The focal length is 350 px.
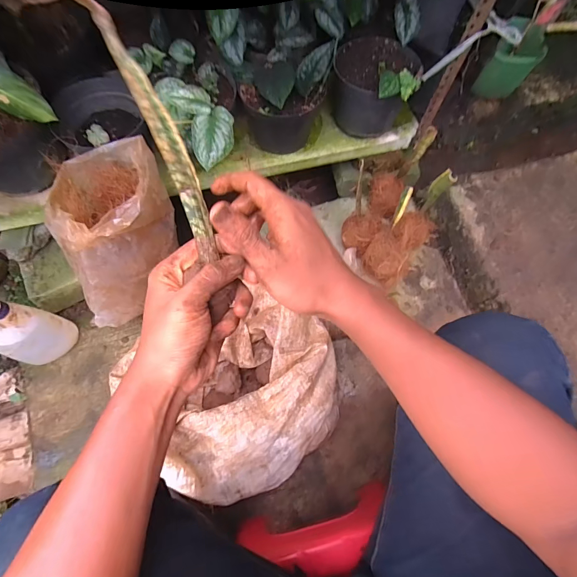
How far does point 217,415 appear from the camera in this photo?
2.062 ft

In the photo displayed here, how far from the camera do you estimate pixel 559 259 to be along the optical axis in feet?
3.013

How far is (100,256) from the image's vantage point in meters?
0.563

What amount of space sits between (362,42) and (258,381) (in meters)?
0.727

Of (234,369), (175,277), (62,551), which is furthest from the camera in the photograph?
(234,369)

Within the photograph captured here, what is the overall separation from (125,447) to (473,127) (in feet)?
4.067

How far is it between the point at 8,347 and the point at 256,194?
0.634 metres

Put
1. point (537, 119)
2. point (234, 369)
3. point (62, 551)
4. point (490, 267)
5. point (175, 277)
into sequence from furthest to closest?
point (537, 119) → point (490, 267) → point (234, 369) → point (175, 277) → point (62, 551)

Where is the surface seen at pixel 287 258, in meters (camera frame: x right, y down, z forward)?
(-0.001, -0.023, 0.268)

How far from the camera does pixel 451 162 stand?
1.131 meters

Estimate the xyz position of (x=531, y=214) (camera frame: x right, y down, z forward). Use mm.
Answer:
(662, -201, 950)

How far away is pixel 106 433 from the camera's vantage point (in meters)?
0.247

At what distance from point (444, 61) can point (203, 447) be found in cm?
85.1

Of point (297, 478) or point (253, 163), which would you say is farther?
point (253, 163)

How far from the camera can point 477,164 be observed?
111.8 centimetres

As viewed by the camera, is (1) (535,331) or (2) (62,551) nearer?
(2) (62,551)

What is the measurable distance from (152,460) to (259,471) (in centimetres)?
41.7

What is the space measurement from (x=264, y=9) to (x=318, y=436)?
0.847 meters

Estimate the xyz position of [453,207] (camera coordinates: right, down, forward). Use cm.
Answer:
(45.1, -22.1, 94.9)

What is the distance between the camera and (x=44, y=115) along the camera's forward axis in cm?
55.1

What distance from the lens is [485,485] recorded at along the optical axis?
27.3 centimetres

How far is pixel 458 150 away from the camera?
1116 millimetres

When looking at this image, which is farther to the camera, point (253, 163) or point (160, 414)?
point (253, 163)
